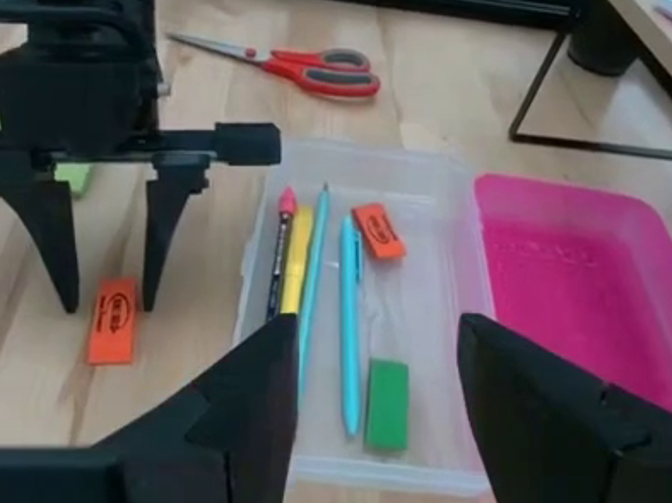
Query: Before grasping, the arm should get the pink tray at pixel <601, 295> into the image centre. Should the camera yaw left or right?
Result: right
Query: To slide the small green rectangular eraser at pixel <387, 373> away from the orange eraser at pixel <113, 307>, which way should I push it, right or left, from the camera's view?
Result: right
Query: If the camera were centred on the orange eraser at pixel <113, 307> and should pan to centre the small green rectangular eraser at pixel <387, 373>, which pan direction would be an error, left or right?
Result: left
